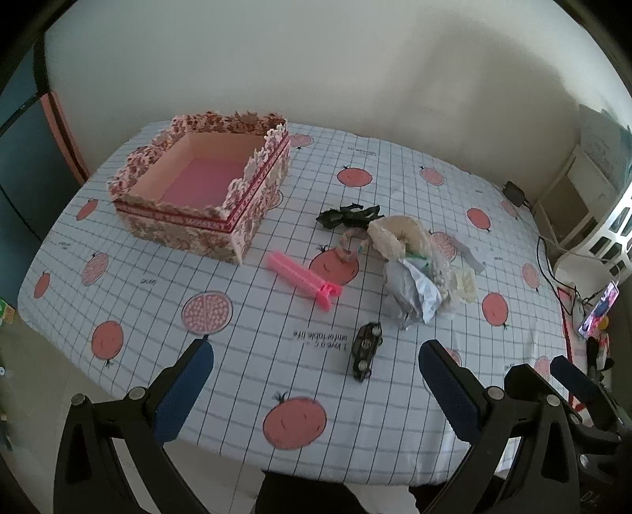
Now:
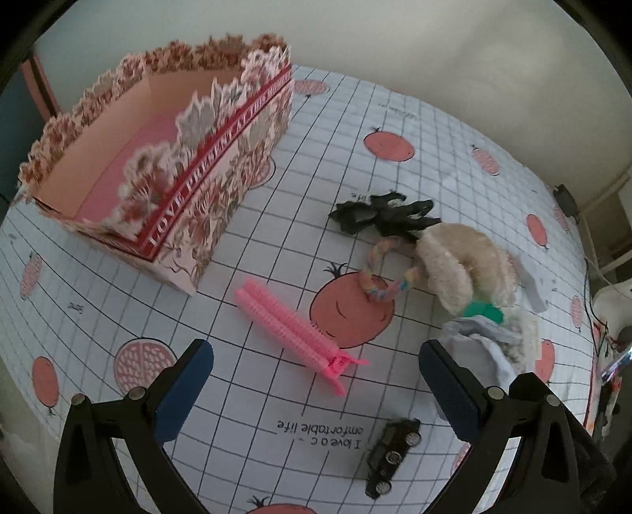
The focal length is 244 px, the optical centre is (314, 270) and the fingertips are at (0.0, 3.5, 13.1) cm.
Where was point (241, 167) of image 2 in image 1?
[266, 195]
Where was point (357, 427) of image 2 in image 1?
[343, 335]
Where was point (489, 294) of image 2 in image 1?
[418, 250]
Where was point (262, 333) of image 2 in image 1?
[283, 281]
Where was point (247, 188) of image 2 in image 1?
[268, 208]
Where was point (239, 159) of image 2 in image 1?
[265, 190]
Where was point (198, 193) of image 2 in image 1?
[249, 205]
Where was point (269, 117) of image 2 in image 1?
[278, 166]
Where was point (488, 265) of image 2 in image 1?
[413, 234]
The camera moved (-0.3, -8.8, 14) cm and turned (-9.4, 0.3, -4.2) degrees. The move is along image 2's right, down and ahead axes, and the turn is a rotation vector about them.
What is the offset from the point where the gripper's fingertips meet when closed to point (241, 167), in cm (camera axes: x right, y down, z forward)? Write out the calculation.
Same point in image 1: (266, 195)
Lens distortion: too large to triangulate
Depth by eye: about 18.7 cm
Right of the camera: about -6.2 cm
Down from the camera: about -8.8 cm
From the fingertips = (right, down, depth) - fingertips = (-6.2, -8.8, 18.7) - (0.0, 3.5, 13.1) = (-6.2, -12.3, 5.6) cm
Between the fingers? no
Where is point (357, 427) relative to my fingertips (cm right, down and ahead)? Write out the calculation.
Same point in image 1: (343, 335)
Lens distortion: too large to triangulate
Depth by eye: about 15.7 cm
Right of the camera: about 3.3 cm
Down from the camera: about 12.0 cm
From the fingertips = (right, down, depth) - fingertips = (3.3, 12.0, 15.7) - (0.0, 3.5, 13.1) = (3.3, 8.5, 2.6) cm
Between the fingers? no
